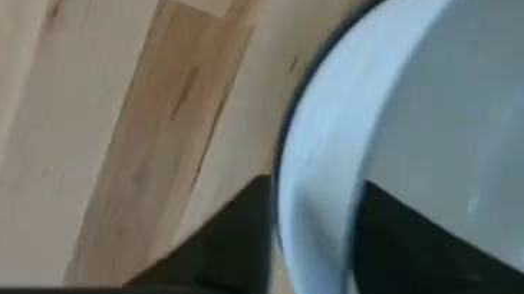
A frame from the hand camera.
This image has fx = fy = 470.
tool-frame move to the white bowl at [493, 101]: 70 millimetres right, 3 millimetres up, 66 millimetres forward
